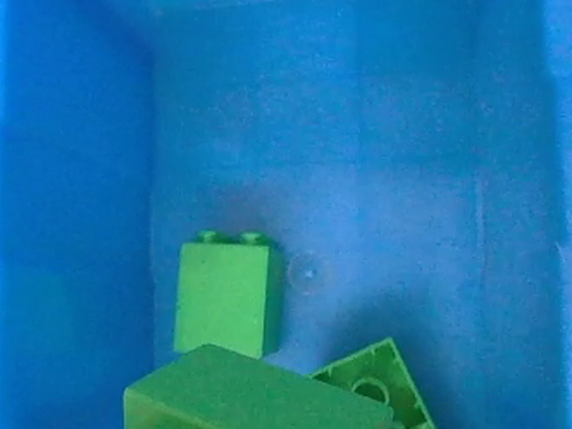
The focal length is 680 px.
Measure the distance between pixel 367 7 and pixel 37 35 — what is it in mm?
132

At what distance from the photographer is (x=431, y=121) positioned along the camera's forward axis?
0.847 ft

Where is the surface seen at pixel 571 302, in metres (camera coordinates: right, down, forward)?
(0.059, 0.018, 0.142)

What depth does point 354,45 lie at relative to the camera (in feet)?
0.873

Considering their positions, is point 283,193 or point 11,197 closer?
point 11,197

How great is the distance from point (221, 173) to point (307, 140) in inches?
1.44

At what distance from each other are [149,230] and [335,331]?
0.276 feet

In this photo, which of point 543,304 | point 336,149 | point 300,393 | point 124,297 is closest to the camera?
point 300,393

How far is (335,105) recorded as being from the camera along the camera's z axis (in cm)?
26.5

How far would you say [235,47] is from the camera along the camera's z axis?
27.4 cm

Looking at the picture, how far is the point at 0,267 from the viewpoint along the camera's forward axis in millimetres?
166

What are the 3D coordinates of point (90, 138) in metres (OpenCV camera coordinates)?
(-0.065, -0.025, 0.219)

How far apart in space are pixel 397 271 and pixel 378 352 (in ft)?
0.113

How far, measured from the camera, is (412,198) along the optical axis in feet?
0.838

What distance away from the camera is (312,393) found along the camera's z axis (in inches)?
3.53

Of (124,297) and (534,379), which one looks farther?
(124,297)

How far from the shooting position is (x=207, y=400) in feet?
0.278

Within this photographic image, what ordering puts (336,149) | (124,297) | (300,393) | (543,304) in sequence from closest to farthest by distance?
(300,393)
(543,304)
(124,297)
(336,149)

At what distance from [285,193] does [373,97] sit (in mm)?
50

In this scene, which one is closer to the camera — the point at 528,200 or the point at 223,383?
the point at 223,383

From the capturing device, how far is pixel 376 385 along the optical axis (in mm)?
229

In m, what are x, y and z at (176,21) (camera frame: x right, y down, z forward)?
(-0.046, -0.080, 0.279)

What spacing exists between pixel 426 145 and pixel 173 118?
101mm
